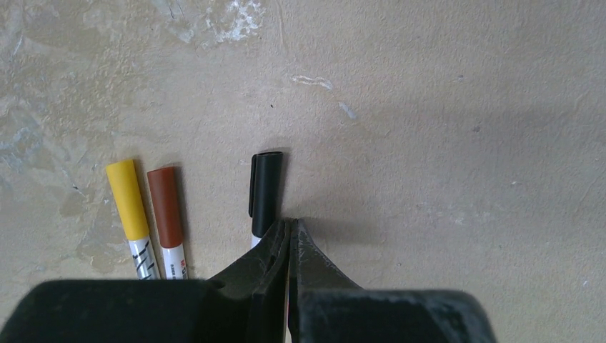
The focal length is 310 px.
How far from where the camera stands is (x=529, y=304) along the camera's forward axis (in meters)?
0.147

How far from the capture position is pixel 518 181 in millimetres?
130

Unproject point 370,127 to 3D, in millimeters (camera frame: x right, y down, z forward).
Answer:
(27, -20, 133)

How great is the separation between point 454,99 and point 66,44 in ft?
0.574

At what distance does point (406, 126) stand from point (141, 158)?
0.128 meters

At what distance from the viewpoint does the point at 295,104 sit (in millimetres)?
134

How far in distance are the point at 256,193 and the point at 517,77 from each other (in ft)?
0.387

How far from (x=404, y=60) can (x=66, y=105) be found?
161mm

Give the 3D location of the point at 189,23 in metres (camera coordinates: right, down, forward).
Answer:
(-0.050, -0.065, 0.130)

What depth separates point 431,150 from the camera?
0.132 m

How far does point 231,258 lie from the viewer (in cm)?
16.4

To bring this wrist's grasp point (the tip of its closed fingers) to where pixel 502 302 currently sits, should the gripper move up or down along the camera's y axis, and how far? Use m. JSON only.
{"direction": "down", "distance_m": 0.038}

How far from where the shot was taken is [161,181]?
14.4 cm

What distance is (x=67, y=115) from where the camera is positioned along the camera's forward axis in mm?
152

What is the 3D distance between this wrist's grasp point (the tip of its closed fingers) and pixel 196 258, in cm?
6.0

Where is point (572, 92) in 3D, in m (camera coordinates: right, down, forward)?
(0.102, -0.032, 0.117)

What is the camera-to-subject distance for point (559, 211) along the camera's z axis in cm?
13.2

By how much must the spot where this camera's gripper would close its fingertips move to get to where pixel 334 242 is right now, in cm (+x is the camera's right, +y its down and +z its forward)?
(2.0, 1.0, 0.3)

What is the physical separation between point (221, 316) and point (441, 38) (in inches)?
4.82

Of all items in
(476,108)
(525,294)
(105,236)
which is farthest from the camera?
(105,236)

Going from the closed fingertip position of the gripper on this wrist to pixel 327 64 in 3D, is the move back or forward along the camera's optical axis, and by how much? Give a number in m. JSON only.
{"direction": "back", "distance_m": 0.021}

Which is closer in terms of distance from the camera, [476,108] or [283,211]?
[476,108]

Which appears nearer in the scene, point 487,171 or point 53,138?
point 487,171

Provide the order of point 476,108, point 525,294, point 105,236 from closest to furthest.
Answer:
point 476,108 < point 525,294 < point 105,236

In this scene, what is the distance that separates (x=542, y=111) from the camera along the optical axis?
12.1 centimetres

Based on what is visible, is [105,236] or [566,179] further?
[105,236]

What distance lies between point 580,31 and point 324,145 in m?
0.103
